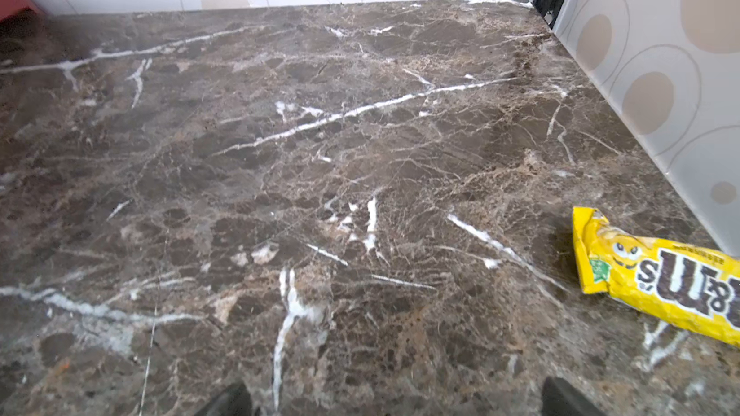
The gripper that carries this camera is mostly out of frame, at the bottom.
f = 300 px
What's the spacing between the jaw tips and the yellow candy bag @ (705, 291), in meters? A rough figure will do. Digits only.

0.18

